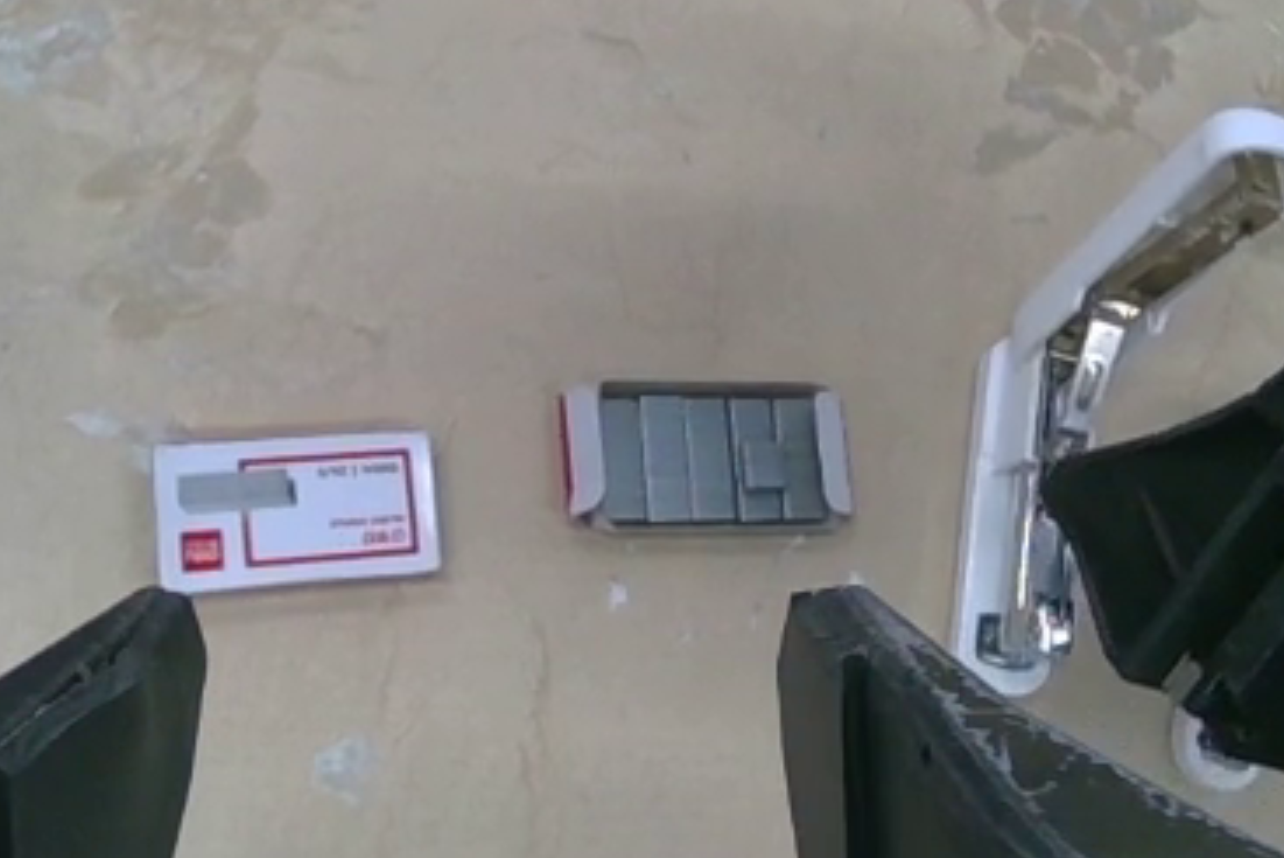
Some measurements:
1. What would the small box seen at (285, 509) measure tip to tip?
67 millimeters.
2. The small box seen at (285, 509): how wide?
35 millimeters.
